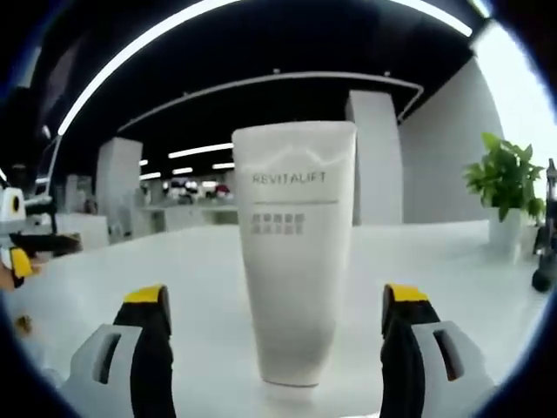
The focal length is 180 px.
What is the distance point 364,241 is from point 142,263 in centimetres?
69.1

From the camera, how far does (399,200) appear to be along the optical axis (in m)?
2.276

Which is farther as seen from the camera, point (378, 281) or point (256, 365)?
point (378, 281)

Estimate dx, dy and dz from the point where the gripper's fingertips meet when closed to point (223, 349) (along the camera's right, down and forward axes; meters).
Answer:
(-0.068, 0.092, 0.019)

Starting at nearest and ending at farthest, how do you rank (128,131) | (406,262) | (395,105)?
(406,262) → (395,105) → (128,131)

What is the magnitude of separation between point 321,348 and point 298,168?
9.5 centimetres

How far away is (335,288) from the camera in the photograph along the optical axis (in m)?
0.078

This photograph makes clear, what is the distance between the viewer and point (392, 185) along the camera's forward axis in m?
2.285

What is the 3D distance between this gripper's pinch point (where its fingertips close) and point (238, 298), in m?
0.176

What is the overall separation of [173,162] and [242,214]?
5.737 meters

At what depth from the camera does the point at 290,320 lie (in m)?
0.078

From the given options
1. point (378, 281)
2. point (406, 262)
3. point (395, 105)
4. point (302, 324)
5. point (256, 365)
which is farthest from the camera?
point (395, 105)

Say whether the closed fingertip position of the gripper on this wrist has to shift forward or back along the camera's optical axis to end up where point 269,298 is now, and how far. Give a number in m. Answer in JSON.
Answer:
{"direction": "back", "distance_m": 0.048}

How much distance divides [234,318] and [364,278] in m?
0.247

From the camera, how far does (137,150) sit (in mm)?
3722

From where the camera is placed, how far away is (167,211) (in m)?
2.725

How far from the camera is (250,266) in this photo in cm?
8.3

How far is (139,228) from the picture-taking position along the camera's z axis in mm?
3066

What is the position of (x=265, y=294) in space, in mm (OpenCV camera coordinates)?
(-5, 41, 80)

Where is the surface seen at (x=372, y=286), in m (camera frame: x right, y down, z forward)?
(0.167, 0.137, 0.272)

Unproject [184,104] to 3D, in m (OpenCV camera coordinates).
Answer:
(-1.846, -2.055, 2.913)

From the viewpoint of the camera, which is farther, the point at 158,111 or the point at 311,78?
the point at 158,111

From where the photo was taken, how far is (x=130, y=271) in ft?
1.011

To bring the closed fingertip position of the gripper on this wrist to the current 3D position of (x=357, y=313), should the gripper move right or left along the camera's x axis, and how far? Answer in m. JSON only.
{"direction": "right", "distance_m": 0.097}
